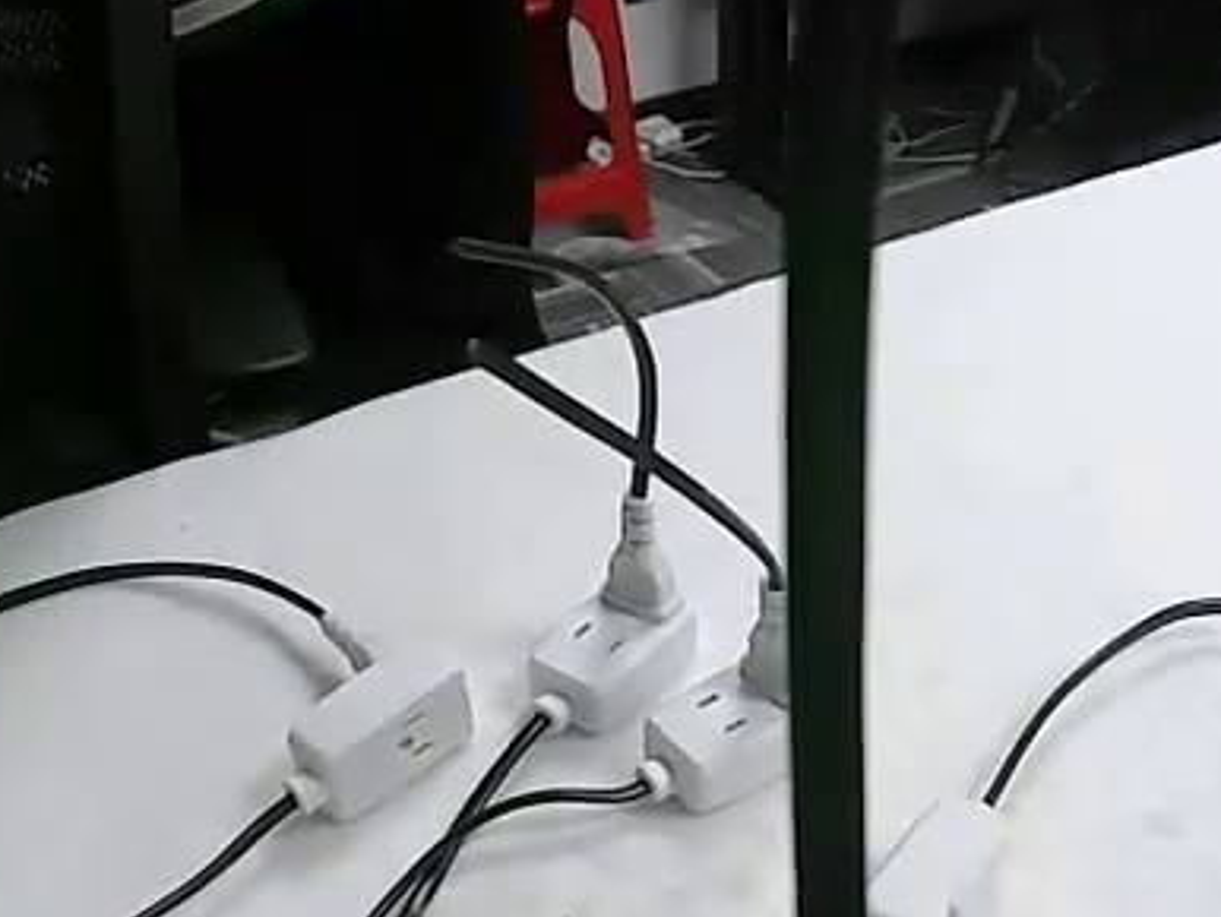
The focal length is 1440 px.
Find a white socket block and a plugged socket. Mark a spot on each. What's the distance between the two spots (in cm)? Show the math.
White socket block: pixel (390, 725), depth ≈ 35.0 cm
Plugged socket: pixel (719, 738), depth ≈ 34.9 cm
Offset across the image ≈ 8.0 cm
Depth offset = 35.0 - 34.9 = 0.1 cm
Total distance = √(offset across the image² + depth offset²) = √(8.0² + 0.1²) = 8.0 cm
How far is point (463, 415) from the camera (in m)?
0.463
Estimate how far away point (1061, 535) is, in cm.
43.4
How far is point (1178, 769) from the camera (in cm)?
36.7
